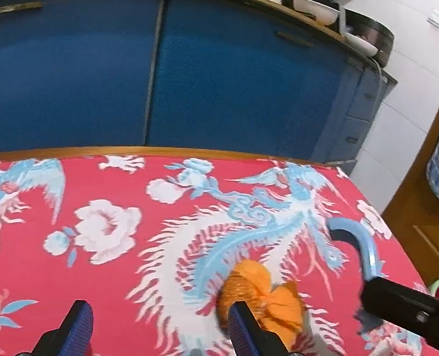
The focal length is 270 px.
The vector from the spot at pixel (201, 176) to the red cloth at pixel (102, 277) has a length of 6.5 inches.
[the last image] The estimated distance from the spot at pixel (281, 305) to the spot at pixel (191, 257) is 3.2 inches.
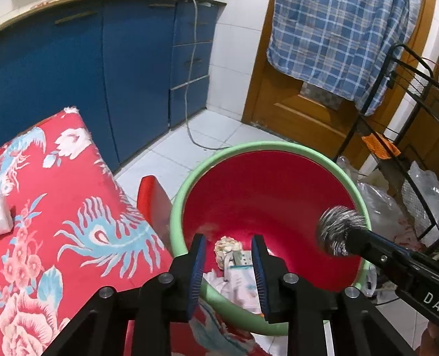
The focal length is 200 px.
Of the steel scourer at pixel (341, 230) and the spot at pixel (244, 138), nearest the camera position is the steel scourer at pixel (341, 230).
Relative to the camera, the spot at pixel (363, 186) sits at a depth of 14.7 inches.
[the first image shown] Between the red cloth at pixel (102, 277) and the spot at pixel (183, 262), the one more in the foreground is the red cloth at pixel (102, 277).
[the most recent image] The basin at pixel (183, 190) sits 8.6 inches from the camera.
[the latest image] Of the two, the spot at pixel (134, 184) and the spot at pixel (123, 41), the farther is the spot at pixel (134, 184).
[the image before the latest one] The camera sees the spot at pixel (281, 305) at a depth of 7.0 inches.
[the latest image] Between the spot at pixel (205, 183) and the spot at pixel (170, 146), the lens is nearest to the spot at pixel (205, 183).
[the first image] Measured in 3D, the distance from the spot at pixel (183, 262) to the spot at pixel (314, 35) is 29.3 inches.
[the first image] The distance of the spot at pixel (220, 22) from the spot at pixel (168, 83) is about 6.9 inches.
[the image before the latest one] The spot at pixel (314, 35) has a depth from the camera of 26.7 inches.
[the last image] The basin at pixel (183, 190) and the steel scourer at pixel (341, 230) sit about 6.4 inches from each other.
